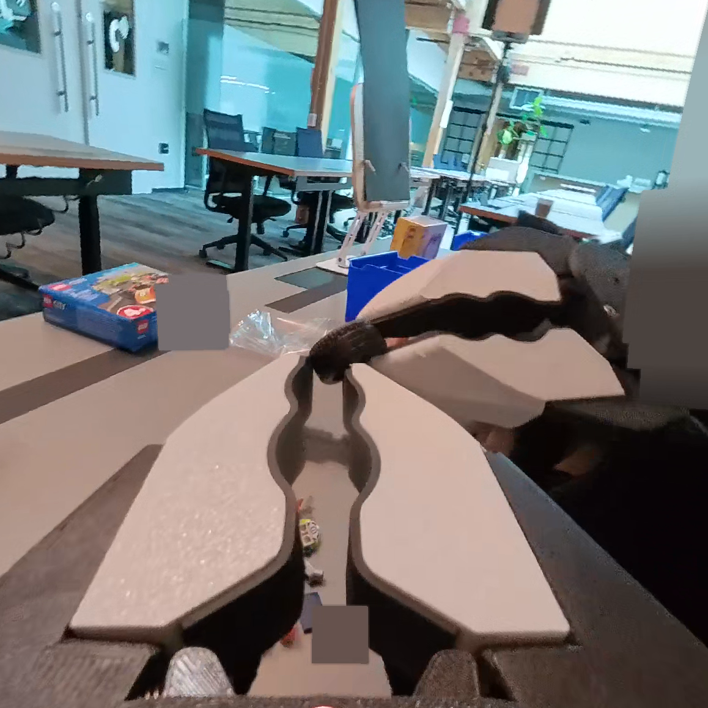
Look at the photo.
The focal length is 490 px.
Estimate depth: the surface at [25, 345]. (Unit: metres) 0.529
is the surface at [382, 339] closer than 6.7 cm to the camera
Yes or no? no
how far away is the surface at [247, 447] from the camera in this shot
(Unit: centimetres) 9.1
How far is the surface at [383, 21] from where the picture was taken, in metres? 1.111
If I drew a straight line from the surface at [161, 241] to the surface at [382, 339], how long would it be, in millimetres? 4355
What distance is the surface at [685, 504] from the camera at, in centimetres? 24.1
